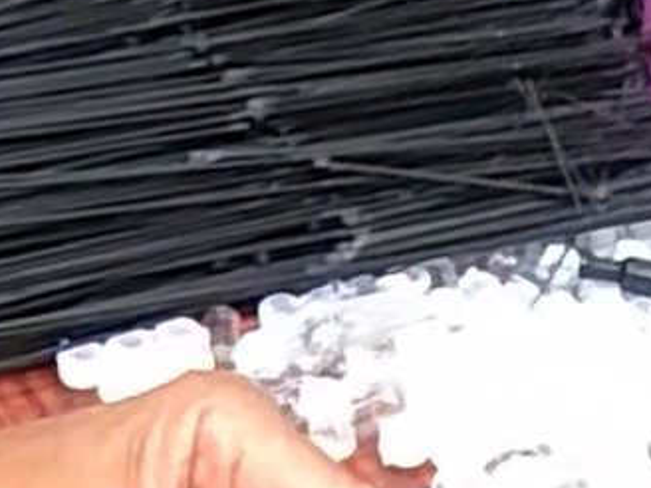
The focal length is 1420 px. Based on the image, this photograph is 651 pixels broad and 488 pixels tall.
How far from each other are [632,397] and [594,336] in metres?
0.04

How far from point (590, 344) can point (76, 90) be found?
0.28 meters

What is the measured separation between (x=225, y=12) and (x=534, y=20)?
6.84 inches

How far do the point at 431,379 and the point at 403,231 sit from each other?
9.4 cm

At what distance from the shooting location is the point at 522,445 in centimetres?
59.8

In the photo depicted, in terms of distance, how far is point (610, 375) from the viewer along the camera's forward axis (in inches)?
24.82

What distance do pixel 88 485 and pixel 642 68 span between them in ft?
1.90

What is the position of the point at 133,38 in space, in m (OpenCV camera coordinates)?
(-0.099, -0.107, 0.735)

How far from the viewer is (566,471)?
0.59 m

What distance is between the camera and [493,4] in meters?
0.80

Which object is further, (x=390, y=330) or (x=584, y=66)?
(x=584, y=66)

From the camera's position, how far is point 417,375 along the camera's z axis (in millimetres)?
621

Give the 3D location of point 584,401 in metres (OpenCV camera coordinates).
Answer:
(0.113, 0.069, 0.617)

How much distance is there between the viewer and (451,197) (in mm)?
699

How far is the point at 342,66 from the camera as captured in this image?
735mm

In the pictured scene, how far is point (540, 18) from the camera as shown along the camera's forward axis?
788 mm

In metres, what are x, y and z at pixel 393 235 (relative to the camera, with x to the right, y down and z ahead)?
(0.033, -0.004, 0.683)

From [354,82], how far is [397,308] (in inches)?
5.30

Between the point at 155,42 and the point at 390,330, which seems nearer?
the point at 390,330

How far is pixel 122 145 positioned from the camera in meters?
0.67
